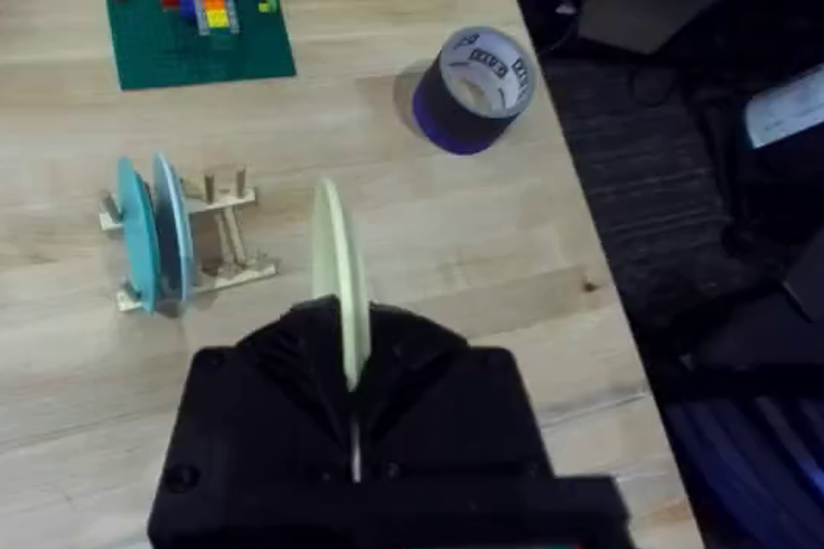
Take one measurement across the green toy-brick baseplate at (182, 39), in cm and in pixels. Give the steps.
Actual size ~ 16.0 cm
Edges: (114, 45), (286, 31)
Size in pixels = sqrt((286 - 114)**2 + (45 - 31)**2) = 173 px
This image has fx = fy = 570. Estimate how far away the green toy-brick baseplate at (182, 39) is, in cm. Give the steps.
Depth = focal length * actual size / size in pixels = 570 * 16.0 / 173 = 52.7 cm
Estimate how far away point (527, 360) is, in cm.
53.0
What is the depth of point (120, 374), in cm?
44.9
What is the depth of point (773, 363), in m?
0.980
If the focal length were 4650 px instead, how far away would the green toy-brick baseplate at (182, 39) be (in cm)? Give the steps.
Depth = focal length * actual size / size in pixels = 4650 * 16.0 / 173 = 430.1 cm
